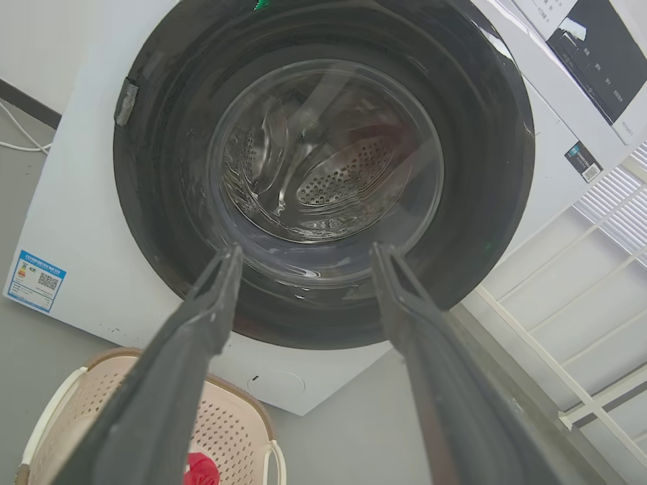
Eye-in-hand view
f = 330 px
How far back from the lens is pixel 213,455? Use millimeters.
560 millimeters from the camera.

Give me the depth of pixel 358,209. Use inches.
20.5 inches, roughly.

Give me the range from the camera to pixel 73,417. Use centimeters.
46.6 centimeters, roughly.

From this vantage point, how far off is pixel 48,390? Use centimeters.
Looks like 49.3 centimeters.

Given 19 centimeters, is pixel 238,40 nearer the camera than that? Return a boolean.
False

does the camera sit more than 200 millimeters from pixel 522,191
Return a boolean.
True

